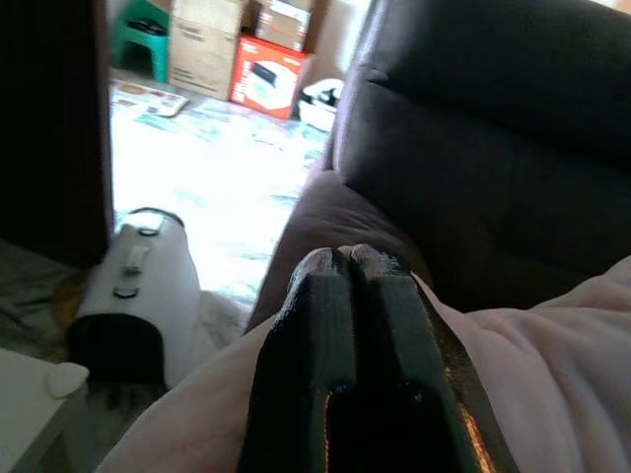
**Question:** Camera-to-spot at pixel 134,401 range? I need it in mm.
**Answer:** 858

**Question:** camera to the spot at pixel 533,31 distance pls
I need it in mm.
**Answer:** 579

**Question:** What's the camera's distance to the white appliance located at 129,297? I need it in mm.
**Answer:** 806

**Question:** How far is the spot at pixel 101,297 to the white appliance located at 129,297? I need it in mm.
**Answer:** 56

